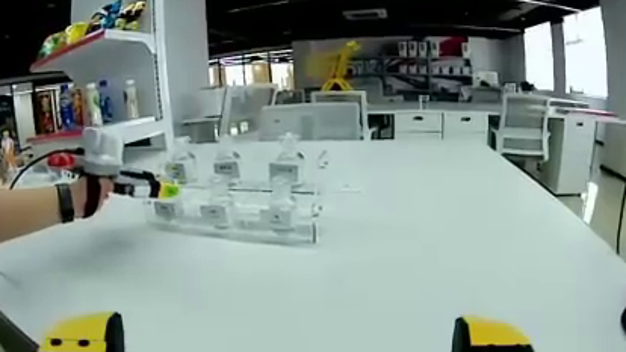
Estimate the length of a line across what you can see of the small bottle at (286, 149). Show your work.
Physical size ≈ 7.6 cm
Endpoints: (285, 178), (288, 133)
Apparent size = sqrt((288 - 285)^2 + (178 - 133)^2) = 45 px
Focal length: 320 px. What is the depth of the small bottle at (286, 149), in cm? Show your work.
Depth = focal length * physical size / apparent size = 320 * 7.6 / 45 = 54.0 cm
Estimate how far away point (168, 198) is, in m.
0.563
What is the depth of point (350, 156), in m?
1.027
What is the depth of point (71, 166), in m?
0.989
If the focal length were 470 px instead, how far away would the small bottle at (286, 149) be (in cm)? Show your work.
Depth = focal length * physical size / apparent size = 470 * 7.6 / 45 = 79.4 cm
